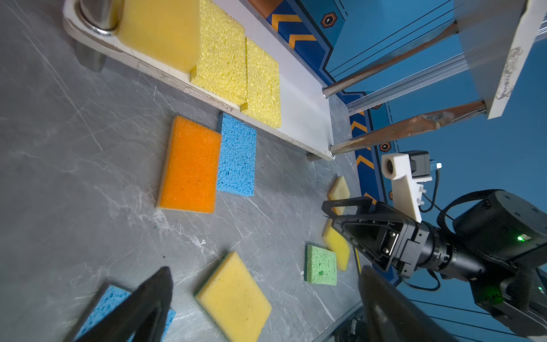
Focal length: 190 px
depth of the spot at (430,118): 0.357 m
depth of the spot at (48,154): 0.178 m
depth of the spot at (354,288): 0.581 m
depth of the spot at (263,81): 0.308 m
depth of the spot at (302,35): 0.597 m
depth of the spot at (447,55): 0.689 m
